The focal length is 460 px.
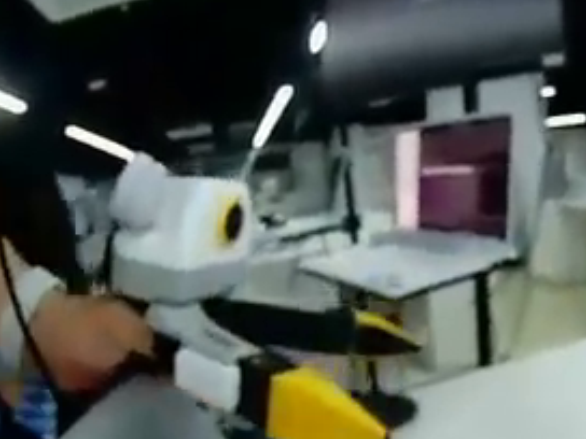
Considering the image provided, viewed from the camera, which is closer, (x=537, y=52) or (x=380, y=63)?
(x=537, y=52)

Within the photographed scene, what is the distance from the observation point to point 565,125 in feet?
15.162

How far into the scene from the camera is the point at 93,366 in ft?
0.793

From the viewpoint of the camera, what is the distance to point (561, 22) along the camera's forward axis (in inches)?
19.91

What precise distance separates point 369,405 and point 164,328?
0.343m

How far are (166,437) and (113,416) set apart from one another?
42 mm

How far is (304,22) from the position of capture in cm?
370.1

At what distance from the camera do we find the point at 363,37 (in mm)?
896

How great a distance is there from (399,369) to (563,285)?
6.615 feet

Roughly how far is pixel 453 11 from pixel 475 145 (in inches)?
9.45

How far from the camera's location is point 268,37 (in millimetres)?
3923

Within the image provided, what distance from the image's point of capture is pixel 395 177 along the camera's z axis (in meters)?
0.969

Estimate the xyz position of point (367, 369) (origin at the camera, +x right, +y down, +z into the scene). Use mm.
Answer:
(288, 599, 1749)

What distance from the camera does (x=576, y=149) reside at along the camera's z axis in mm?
4597

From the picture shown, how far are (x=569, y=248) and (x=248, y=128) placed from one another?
11.761ft

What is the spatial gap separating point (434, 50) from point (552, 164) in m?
3.497

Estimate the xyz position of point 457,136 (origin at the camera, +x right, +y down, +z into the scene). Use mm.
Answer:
(284, -156, 780)

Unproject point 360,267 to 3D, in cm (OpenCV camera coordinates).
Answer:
(11.6, 8.3, 77.3)

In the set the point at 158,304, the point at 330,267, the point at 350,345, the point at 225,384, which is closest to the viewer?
the point at 225,384

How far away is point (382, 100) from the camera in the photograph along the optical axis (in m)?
0.863

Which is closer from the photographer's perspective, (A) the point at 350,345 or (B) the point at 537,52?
(A) the point at 350,345

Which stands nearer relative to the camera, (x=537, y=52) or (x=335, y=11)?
(x=537, y=52)

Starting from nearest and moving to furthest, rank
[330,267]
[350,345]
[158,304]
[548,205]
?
[158,304], [350,345], [330,267], [548,205]
